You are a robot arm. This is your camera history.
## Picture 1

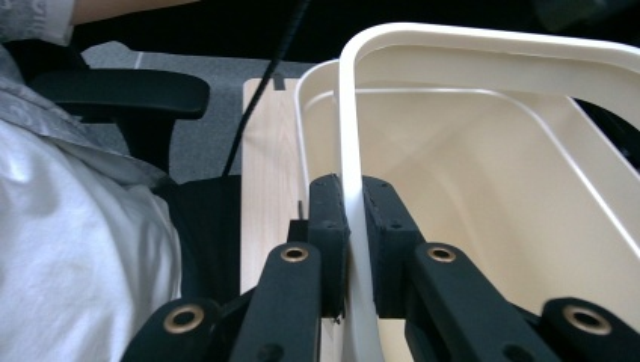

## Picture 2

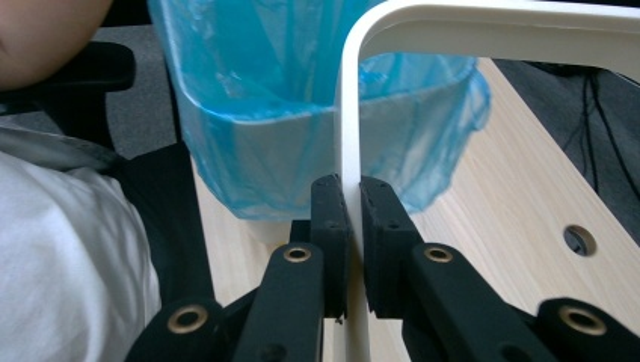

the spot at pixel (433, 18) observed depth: 160 mm
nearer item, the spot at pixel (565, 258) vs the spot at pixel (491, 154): the spot at pixel (565, 258)
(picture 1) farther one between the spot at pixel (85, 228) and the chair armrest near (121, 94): the chair armrest near (121, 94)
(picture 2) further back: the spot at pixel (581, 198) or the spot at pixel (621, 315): the spot at pixel (581, 198)
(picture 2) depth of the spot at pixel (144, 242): 437 mm
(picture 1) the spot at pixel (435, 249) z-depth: 73 mm
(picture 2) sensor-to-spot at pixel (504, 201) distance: 502 mm
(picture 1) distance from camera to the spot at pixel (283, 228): 455 mm
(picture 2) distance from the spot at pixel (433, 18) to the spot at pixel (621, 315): 512 mm
